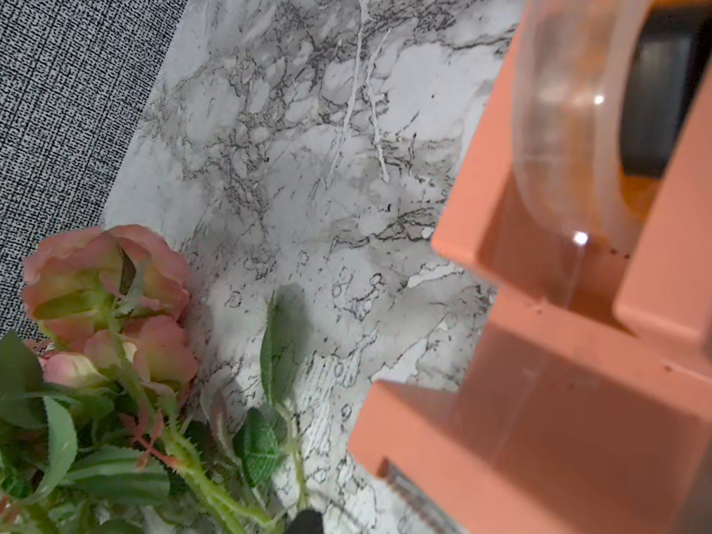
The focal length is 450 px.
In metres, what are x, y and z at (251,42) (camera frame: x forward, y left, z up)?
(0.365, 0.076, 0.159)

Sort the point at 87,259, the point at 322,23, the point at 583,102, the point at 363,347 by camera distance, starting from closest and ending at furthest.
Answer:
the point at 583,102 < the point at 363,347 < the point at 87,259 < the point at 322,23

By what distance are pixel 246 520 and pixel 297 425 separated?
42 mm

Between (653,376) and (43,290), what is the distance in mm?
281

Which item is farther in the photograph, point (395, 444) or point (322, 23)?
point (322, 23)

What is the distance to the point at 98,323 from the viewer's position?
0.845 feet

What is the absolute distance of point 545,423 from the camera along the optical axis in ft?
0.245

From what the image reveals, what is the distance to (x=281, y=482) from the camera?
0.179 metres

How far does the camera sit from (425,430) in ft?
0.216

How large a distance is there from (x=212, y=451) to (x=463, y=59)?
7.69 inches

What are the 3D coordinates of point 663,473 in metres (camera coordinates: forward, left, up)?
(0.060, -0.046, -0.029)

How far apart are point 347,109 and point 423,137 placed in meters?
0.064

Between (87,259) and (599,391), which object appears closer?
(599,391)

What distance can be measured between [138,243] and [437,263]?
0.617 feet

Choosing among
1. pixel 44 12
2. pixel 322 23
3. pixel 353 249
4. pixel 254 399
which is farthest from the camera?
pixel 44 12

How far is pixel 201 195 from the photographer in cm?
34.2

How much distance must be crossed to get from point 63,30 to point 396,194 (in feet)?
1.828

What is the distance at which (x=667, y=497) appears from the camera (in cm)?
5.9

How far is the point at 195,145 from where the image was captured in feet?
1.272

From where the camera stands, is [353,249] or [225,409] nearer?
[353,249]

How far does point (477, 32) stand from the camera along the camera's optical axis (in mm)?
175

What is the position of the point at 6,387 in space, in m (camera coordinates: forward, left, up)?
(0.241, 0.165, -0.055)

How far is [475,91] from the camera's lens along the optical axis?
166 millimetres
